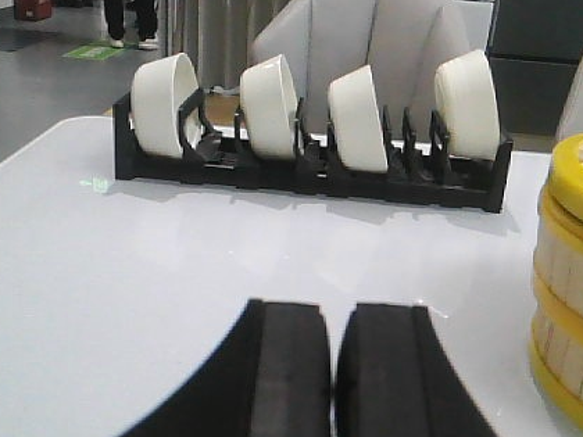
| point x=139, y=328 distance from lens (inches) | 18.6 |
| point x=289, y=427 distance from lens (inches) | 3.4 |
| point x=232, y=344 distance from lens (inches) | 4.1 |
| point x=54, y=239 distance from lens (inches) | 23.1 |
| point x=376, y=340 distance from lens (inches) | 4.1 |
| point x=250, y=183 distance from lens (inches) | 27.9 |
